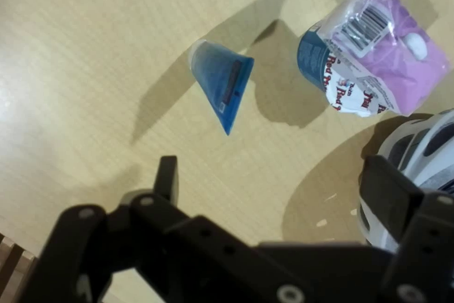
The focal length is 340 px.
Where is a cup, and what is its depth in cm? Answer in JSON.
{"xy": [311, 56], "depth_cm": 33.9}
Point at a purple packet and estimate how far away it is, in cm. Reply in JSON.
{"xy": [394, 59], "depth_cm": 27.1}
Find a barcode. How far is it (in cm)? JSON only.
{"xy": [364, 29], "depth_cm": 26.9}
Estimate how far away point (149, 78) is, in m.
0.355
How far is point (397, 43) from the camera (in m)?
0.268
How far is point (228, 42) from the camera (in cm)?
35.6
